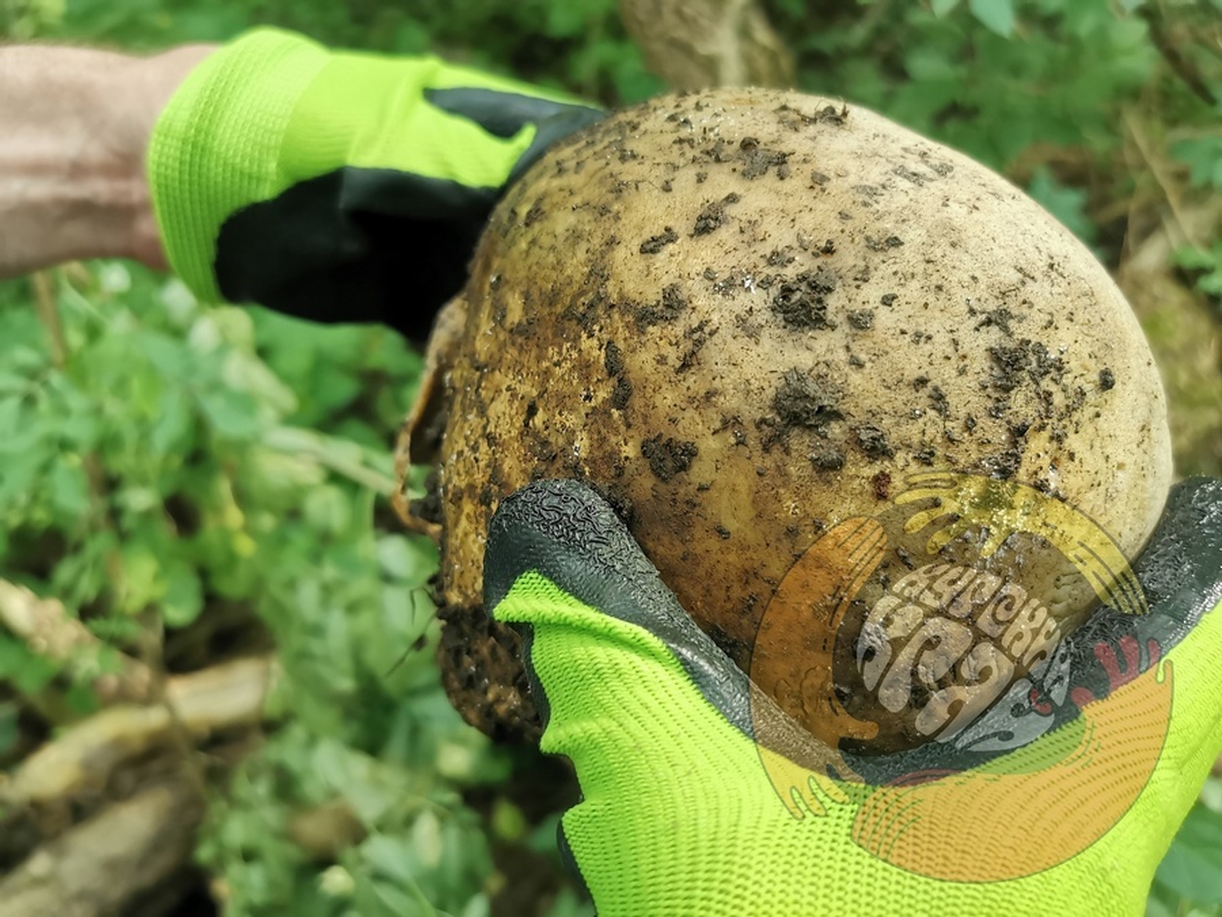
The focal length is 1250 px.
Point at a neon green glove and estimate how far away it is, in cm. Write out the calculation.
Position in the image: (340, 175)
Opposite edges: (152, 192), (600, 114)
Size in pixels = sqrt((600 - 152)^2 + (192 - 114)^2) = 455 px
Actual size: about 12.0 cm
Depth = focal length * actual size / size in pixels = 1250 * 12.0 / 455 = 33.0 cm
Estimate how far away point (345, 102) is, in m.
0.32
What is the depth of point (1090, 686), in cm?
24.2
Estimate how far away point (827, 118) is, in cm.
26.3
